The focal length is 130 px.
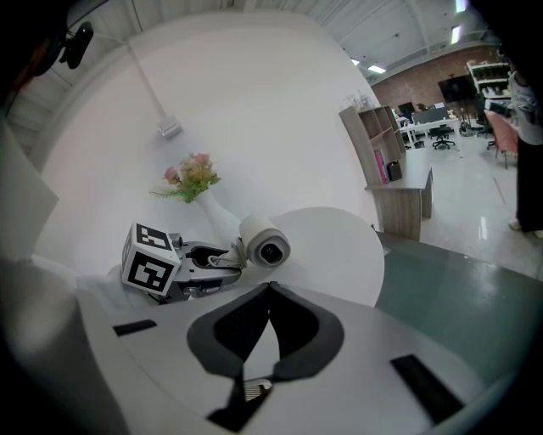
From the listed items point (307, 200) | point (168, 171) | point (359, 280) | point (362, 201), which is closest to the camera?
point (359, 280)

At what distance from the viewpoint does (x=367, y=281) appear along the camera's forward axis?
0.390 ft

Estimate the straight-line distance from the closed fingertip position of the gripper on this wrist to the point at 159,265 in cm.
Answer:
12.9

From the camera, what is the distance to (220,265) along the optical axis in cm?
23.1

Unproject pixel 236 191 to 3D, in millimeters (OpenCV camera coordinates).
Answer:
(-154, -130, 568)

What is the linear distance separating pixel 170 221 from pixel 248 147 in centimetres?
49.0

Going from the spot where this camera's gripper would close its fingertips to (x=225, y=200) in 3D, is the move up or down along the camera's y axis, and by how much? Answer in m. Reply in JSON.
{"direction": "up", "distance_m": 0.139}

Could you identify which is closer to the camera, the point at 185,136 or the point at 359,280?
the point at 359,280

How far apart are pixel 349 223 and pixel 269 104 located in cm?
71.5

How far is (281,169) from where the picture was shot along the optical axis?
62.3 cm

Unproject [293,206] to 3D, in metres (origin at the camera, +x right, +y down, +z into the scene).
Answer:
(0.123, -0.070, 0.675)

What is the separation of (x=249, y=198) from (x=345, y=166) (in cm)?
69.5

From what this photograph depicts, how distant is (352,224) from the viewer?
212 mm

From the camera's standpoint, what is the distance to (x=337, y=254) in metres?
0.18

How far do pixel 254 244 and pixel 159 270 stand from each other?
13.7 centimetres

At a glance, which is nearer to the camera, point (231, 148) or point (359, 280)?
point (359, 280)

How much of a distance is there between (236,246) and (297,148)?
624mm

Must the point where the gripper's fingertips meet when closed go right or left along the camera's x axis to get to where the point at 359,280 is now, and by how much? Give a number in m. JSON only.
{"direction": "right", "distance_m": 0.113}

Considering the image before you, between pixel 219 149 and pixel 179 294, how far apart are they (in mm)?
565

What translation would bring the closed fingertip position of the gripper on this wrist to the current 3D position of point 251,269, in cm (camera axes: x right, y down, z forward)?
(-3.1, 5.0, 14.8)

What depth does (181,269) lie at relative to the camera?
16.3 cm

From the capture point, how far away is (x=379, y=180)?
2.497 feet

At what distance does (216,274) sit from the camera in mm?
195

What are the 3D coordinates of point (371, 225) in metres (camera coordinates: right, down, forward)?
(0.894, 0.049, 0.962)

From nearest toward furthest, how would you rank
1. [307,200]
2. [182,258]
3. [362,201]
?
[182,258] < [307,200] < [362,201]

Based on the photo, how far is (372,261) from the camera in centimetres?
13.5
